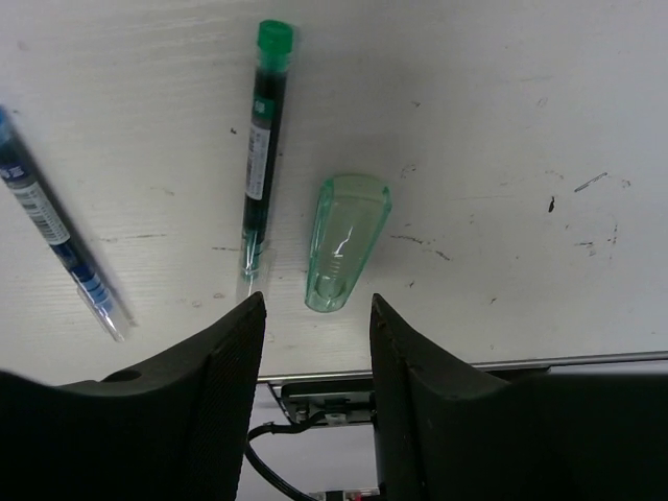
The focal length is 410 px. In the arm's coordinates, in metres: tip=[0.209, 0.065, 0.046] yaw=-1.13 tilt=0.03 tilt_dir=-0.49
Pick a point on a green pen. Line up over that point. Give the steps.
Green pen: pixel (261, 146)
Going straight down, the gripper lands at: (317, 247)
Offset right in the image ≈ -0.017 m
Offset up in the image ≈ 0.047 m
Image right, in the arm's axes = (cos(yaw), sin(yaw)) = (cos(-1.13), sin(-1.13)) = (0.427, -0.904)
Image up, in the arm's axes = (-sin(yaw), cos(yaw)) = (0.904, 0.427)
Move = offset right × image right + offset up × image up = -0.017 × (0.427, -0.904) + 0.047 × (0.904, 0.427) = (0.035, 0.035) m
New position = tip + move = (0.209, 0.065) + (0.035, 0.035) = (0.244, 0.100) m
Length of the move = √(0.035² + 0.035²) = 0.049 m
Lined up before the move (within 0.02 m)? 0.049 ≥ 0.02, so no
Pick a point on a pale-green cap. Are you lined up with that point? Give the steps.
Pale-green cap: pixel (347, 242)
Going straight down, the gripper lands at: (317, 247)
Offset right in the image ≈ 0.012 m
Offset up in the image ≈ 0.003 m
Image right, in the arm's axes = (cos(yaw), sin(yaw)) = (cos(-1.13), sin(-1.13)) = (0.427, -0.904)
Image up, in the arm's axes = (-sin(yaw), cos(yaw)) = (0.904, 0.427)
Move = offset right × image right + offset up × image up = 0.012 × (0.427, -0.904) + 0.003 × (0.904, 0.427) = (0.008, -0.010) m
New position = tip + move = (0.209, 0.065) + (0.008, -0.010) = (0.217, 0.055) m
Length of the move = √(0.008² + (-0.010)²) = 0.013 m
Lined up (within 0.02 m)? 0.013 < 0.02, so yes
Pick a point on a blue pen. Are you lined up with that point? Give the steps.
Blue pen: pixel (57, 245)
Going straight down, the gripper lands at: (317, 247)
Offset right in the image ≈ -0.107 m
Offset up in the image ≈ 0.000 m
Image right, in the arm's axes = (cos(yaw), sin(yaw)) = (cos(-1.13), sin(-1.13)) = (0.427, -0.904)
Image up, in the arm's axes = (-sin(yaw), cos(yaw)) = (0.904, 0.427)
Move = offset right × image right + offset up × image up = -0.107 × (0.427, -0.904) + 0.000 × (0.904, 0.427) = (-0.046, 0.097) m
New position = tip + move = (0.209, 0.065) + (-0.046, 0.097) = (0.163, 0.162) m
Length of the move = √((-0.046)² + 0.097²) = 0.107 m
Lined up (within 0.02 m)? 0.107 ≥ 0.02, so no
